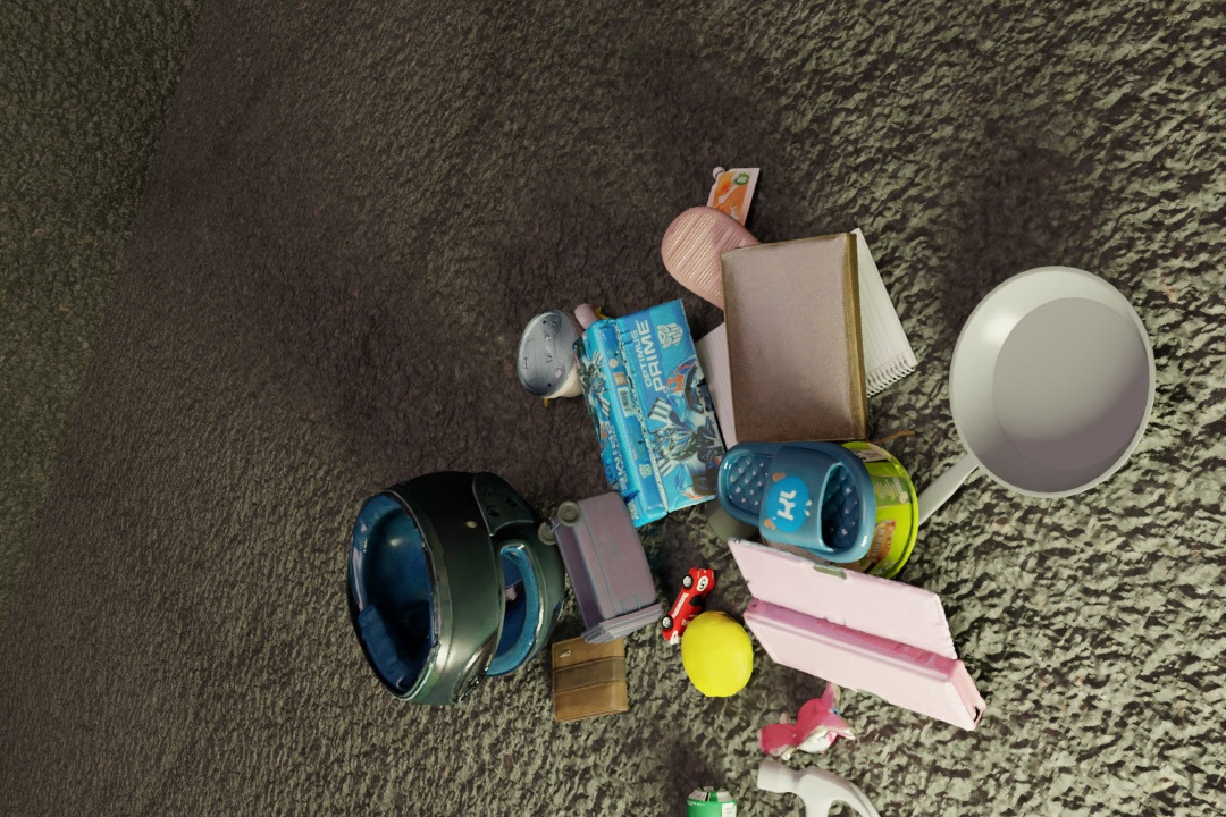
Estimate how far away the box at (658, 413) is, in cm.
122.5
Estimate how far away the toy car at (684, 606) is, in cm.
117.8
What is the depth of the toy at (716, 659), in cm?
114.2
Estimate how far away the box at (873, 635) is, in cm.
97.3
